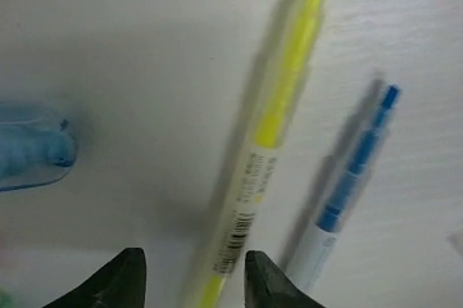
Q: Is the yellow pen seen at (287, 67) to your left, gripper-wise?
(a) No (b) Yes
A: (a)
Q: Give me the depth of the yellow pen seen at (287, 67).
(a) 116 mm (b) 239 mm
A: (a)
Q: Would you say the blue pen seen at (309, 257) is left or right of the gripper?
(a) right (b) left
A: (a)
